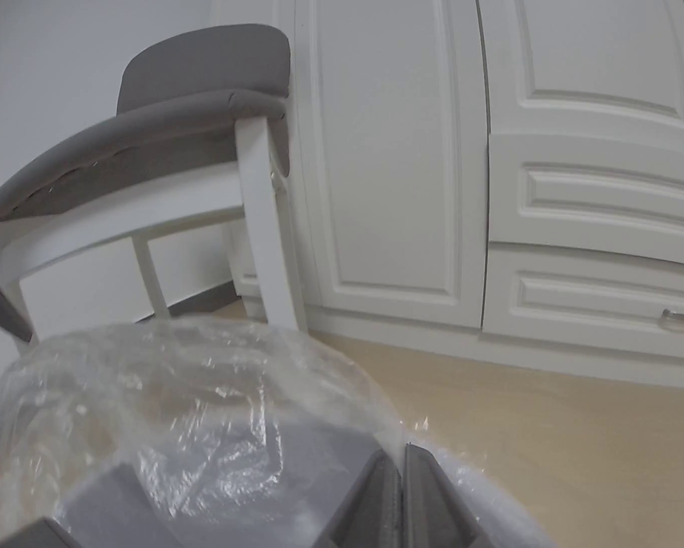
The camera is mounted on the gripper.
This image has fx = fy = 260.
Q1. In terms of distance to the camera, which is greater: the spot at pixel column 235, row 297 or the spot at pixel column 402, row 272?
A1. Farther: the spot at pixel column 235, row 297

Q2. Camera distance of the spot at pixel column 260, row 136 (centimetres)?
A2. Close to 20.4 cm.

Q3. Need the farther of the spot at pixel column 431, row 297 and the spot at pixel column 322, row 229 from the camera.
A3. The spot at pixel column 322, row 229 is the farther one.

Q4. The spot at pixel column 399, row 222 or the spot at pixel column 568, row 212: which one is nearer the camera?
A4. Closer: the spot at pixel column 568, row 212

Q5. Please compute the straight-line distance between the spot at pixel column 402, row 272 and the spot at pixel column 322, row 229. (in centimetres)
A5. Around 21.5 cm, point to point.

Q6. Measure the straight-line distance from the spot at pixel column 431, row 297 to the spot at pixel column 568, row 212. (in centimetres)
A6. The distance is about 29.9 cm.

